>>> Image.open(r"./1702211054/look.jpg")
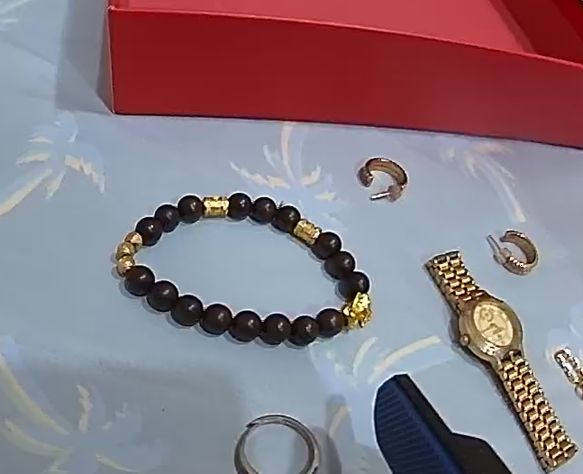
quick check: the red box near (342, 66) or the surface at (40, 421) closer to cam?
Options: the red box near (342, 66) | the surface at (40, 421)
the surface at (40, 421)
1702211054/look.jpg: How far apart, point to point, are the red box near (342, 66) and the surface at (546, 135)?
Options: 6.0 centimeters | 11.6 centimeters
11.6 centimeters
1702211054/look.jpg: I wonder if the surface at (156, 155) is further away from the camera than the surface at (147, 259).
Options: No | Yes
Yes
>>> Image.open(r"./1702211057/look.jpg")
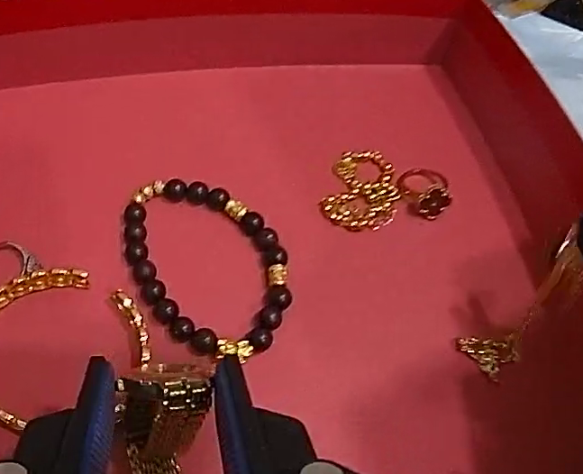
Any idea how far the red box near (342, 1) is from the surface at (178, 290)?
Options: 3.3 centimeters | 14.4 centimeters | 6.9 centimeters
14.4 centimeters
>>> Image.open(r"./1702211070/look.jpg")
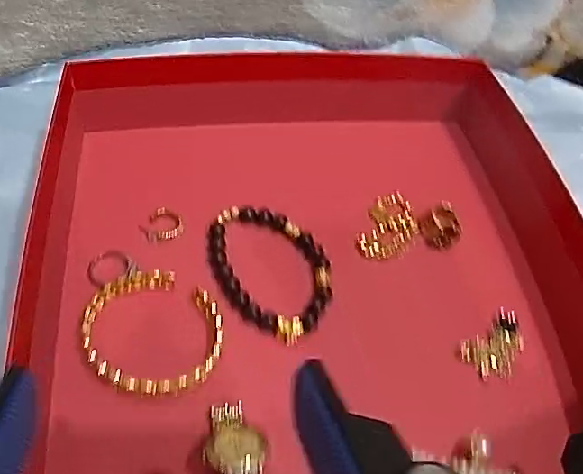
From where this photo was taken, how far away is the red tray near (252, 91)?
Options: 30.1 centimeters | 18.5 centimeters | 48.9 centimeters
30.1 centimeters
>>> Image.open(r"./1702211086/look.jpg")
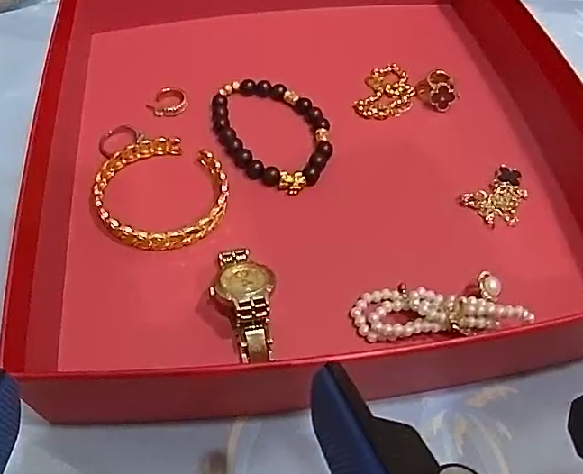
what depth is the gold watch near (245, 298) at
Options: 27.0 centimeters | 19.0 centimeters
19.0 centimeters
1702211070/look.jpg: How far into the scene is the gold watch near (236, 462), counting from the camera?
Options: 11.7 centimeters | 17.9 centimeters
17.9 centimeters
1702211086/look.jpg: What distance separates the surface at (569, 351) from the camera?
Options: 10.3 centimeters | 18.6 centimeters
18.6 centimeters
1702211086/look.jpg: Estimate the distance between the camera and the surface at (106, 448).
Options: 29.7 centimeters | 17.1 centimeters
17.1 centimeters
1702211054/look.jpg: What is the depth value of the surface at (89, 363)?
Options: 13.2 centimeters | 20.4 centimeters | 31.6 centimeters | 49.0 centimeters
13.2 centimeters
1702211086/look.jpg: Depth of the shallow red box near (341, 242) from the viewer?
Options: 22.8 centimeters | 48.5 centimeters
22.8 centimeters
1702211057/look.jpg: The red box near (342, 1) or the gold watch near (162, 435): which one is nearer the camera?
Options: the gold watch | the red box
the gold watch
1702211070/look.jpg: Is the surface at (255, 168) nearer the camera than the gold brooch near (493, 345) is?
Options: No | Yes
No
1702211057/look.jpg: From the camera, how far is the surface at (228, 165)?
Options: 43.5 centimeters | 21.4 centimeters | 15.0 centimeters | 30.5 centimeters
21.4 centimeters
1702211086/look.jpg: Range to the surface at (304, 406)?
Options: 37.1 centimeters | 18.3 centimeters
18.3 centimeters
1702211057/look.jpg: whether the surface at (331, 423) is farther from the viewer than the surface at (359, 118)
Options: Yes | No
No
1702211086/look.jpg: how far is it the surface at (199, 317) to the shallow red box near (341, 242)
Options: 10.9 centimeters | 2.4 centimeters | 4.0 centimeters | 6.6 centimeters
6.6 centimeters
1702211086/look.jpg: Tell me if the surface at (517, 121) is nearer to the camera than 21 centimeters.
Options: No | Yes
No
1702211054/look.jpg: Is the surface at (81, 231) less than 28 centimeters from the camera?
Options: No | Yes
Yes
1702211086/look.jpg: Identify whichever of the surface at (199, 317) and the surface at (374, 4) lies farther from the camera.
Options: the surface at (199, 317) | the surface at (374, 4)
the surface at (374, 4)
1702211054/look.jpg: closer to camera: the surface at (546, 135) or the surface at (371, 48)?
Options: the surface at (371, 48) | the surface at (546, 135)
the surface at (371, 48)
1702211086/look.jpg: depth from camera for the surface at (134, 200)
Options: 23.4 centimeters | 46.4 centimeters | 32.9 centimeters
23.4 centimeters
